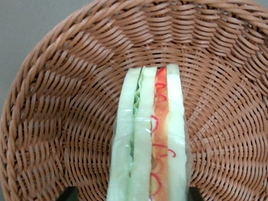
State the lateral offset of the basket at pixel (244, 82) with respect to the gripper tips. Give it in inches.

right 4.1 in

What lateral and vertical jog brings the TCP onto the line toward the sandwich at pixel (148, 165) (inches)?

right 0.4 in and up 1.1 in

by how far is the basket at pixel (244, 82) above or below the gripper axis in the wrist cam image
Give it in inches.

up 3.1 in

